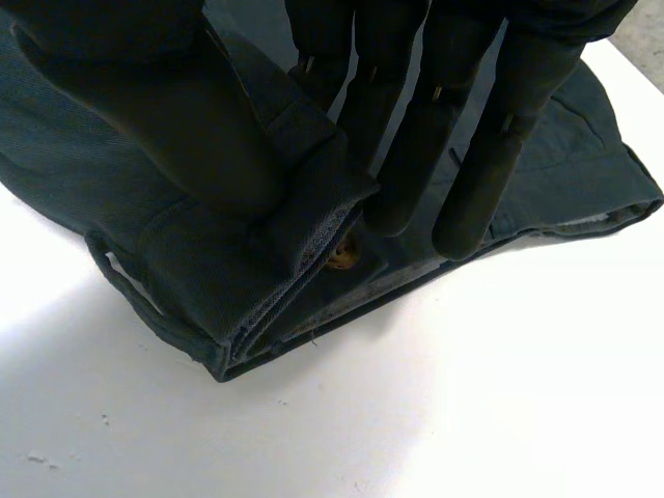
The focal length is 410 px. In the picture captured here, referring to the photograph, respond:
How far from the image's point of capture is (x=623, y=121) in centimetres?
49.6
